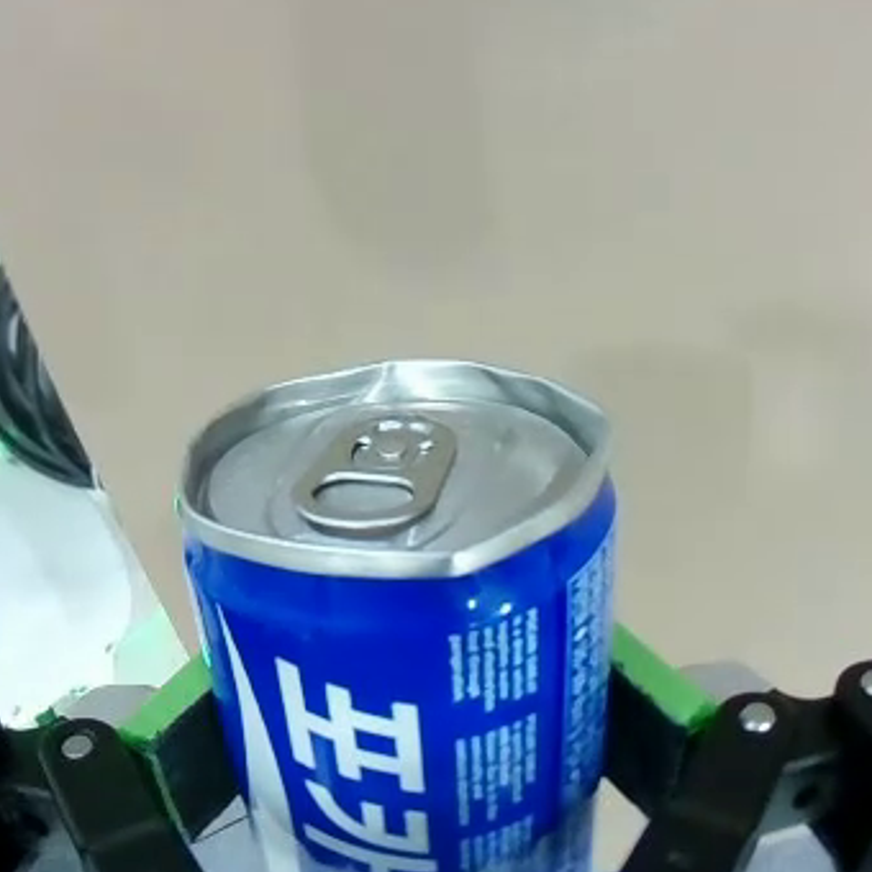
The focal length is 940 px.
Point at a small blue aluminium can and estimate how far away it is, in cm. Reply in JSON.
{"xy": [401, 524], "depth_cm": 9.1}
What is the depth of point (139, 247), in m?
0.32
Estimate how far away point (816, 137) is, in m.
0.24
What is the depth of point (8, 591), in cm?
45.2
